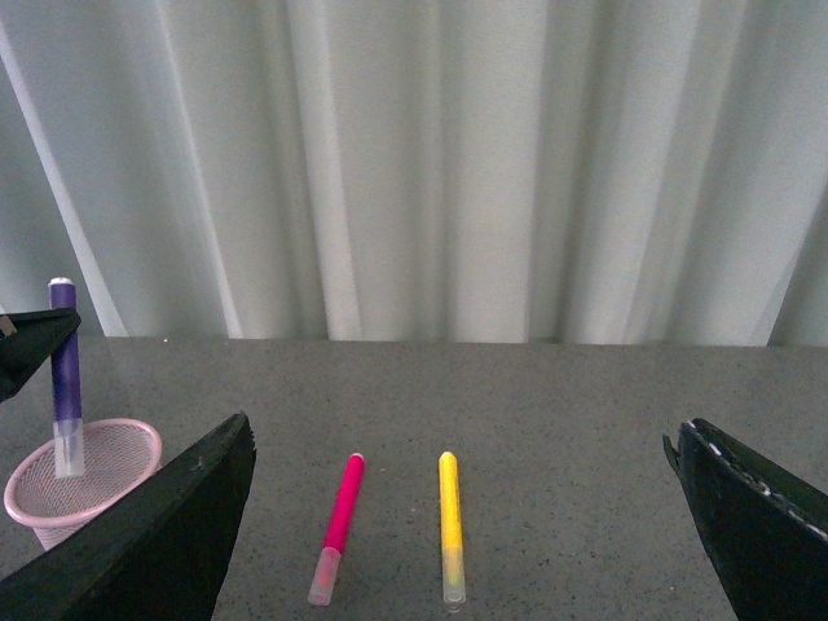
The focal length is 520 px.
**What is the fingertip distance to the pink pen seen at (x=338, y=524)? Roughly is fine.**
34 centimeters

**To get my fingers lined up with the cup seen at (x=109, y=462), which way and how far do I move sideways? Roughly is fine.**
left: 23 centimeters

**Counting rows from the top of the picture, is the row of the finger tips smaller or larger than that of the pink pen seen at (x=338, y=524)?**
smaller

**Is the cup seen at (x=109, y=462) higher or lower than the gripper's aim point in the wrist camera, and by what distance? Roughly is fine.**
down: 20 centimeters

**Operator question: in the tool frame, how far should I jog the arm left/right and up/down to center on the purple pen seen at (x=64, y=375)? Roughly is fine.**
left: 25 centimeters, down: 14 centimeters

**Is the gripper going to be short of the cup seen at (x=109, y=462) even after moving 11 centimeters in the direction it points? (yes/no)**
yes

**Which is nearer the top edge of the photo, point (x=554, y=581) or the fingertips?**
the fingertips

